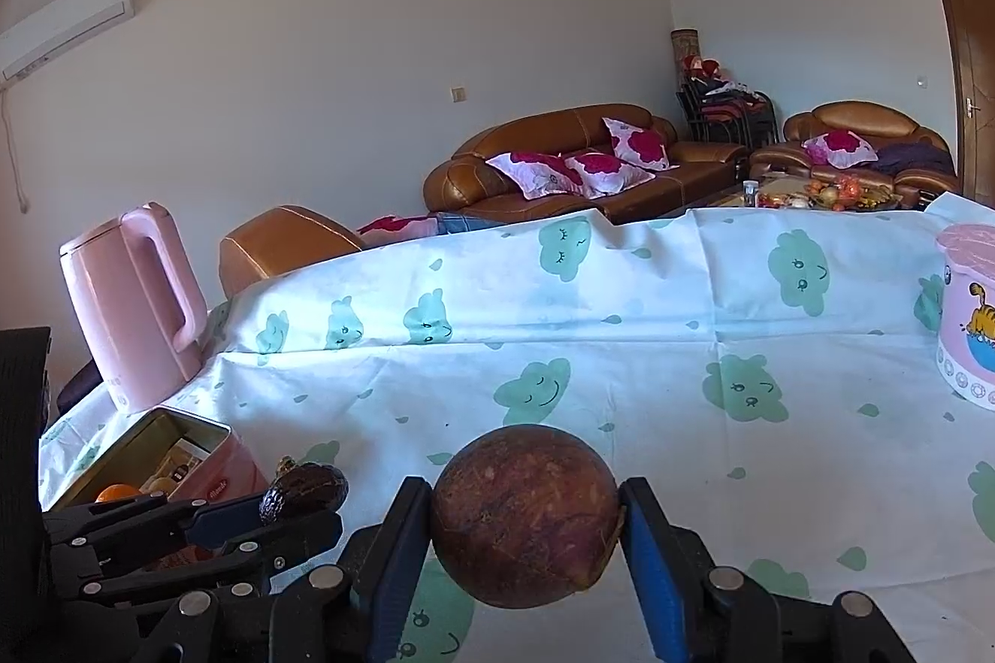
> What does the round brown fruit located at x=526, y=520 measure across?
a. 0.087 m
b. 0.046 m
b.
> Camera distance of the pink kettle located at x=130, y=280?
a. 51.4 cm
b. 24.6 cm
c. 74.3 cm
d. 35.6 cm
d.
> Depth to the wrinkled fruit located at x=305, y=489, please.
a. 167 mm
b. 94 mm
a.
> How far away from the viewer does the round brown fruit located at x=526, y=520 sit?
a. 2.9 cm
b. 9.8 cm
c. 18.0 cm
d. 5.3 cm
b.
